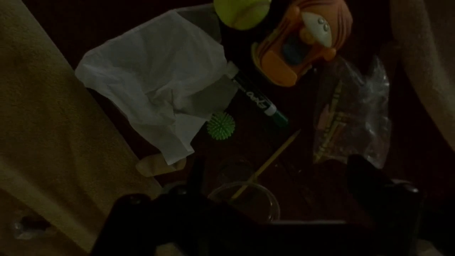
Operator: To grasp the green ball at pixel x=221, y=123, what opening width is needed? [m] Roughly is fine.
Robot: around 0.03m
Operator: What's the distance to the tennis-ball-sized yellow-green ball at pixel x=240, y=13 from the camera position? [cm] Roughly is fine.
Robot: around 29cm
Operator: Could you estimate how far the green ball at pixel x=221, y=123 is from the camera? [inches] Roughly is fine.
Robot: around 14in
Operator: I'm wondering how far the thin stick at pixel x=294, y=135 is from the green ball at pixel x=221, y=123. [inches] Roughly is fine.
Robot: around 5in
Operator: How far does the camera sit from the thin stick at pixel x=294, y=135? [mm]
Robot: around 388mm
